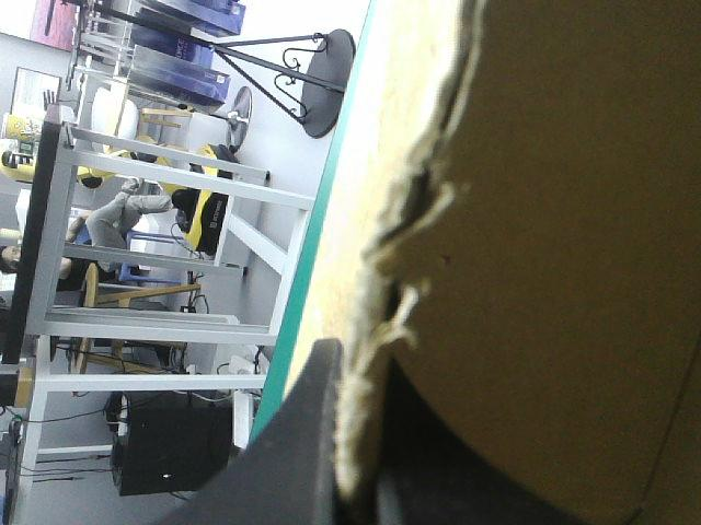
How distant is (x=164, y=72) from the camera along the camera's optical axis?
9.691ft

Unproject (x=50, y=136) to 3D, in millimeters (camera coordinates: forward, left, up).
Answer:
(2062, 1113, 377)

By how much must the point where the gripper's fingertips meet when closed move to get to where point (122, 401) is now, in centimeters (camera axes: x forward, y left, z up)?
(272.6, 116.9, -83.7)

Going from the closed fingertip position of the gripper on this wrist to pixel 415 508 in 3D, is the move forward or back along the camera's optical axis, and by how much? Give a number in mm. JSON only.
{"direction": "back", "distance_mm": 60}

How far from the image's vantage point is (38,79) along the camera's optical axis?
4105mm

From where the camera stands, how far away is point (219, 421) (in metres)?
2.81

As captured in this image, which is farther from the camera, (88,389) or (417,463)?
(88,389)

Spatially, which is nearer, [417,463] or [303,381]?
[417,463]

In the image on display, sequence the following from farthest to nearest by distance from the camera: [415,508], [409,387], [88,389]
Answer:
[88,389], [409,387], [415,508]

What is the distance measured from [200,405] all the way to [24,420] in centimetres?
77.0

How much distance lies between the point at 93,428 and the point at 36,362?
2.772 ft

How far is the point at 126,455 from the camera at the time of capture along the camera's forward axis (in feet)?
8.59

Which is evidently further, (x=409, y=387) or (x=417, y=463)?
(x=409, y=387)

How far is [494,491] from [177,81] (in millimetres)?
3199

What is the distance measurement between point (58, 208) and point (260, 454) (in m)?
2.38

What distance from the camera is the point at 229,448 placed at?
2.85 m

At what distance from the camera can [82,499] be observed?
122.07 inches

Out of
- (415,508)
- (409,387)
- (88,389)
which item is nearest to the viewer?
(415,508)

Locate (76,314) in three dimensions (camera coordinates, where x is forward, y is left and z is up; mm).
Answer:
(2466, 1219, -356)

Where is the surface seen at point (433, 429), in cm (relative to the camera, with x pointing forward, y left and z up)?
(8.0, -1.3, -2.8)

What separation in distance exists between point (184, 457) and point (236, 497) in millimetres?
2994

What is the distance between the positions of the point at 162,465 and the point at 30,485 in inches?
22.43

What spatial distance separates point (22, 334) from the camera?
84.65 inches

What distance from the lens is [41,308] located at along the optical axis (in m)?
2.20

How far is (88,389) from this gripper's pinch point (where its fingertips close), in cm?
248.0

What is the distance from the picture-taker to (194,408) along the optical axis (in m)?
2.74
